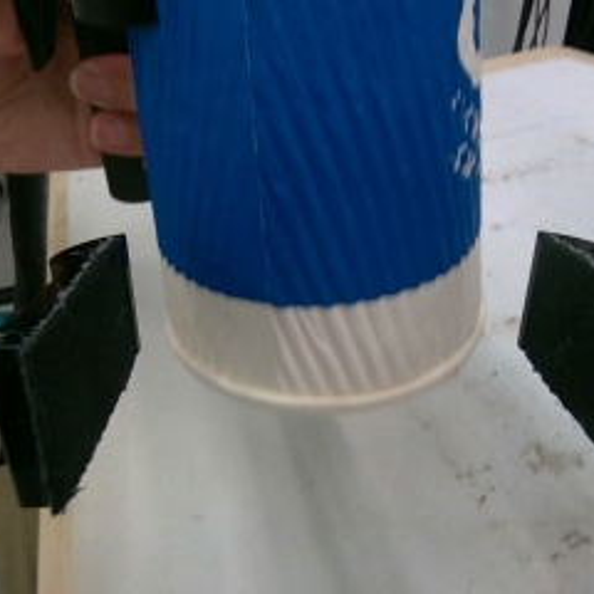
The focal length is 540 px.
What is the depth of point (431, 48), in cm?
7.9
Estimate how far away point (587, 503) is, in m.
0.184
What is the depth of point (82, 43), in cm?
17.3
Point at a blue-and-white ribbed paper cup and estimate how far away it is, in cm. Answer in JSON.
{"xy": [310, 95], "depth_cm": 7.8}
